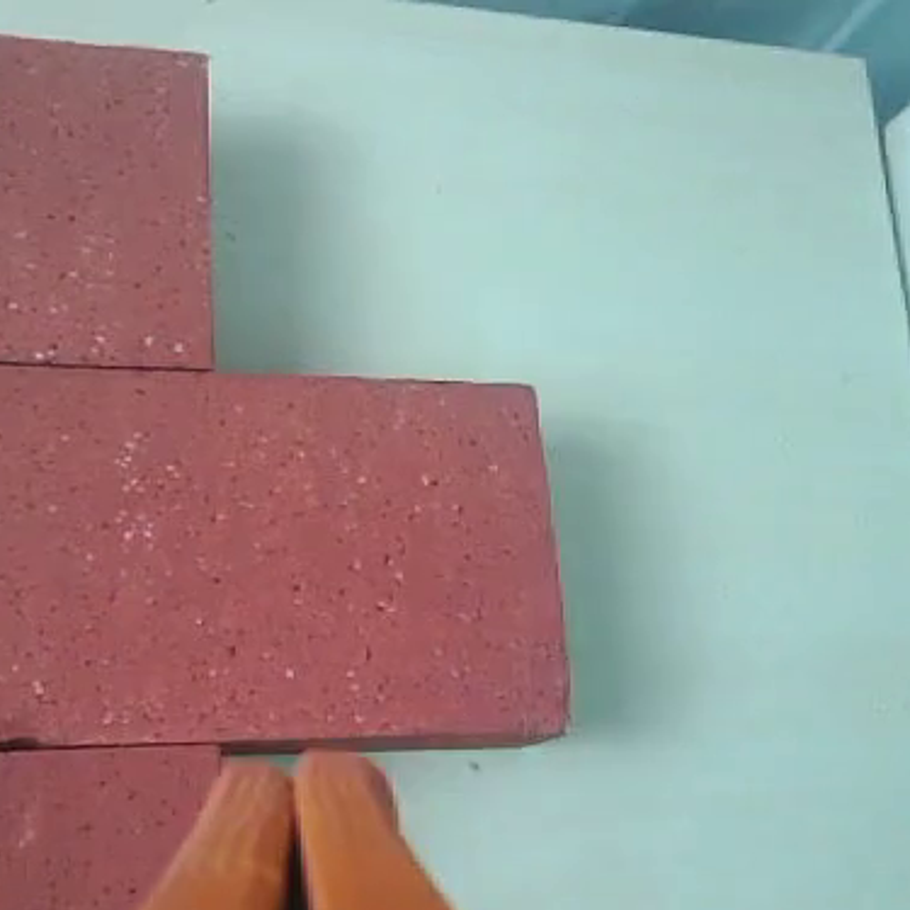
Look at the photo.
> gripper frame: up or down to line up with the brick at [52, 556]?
down
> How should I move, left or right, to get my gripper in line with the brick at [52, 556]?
left
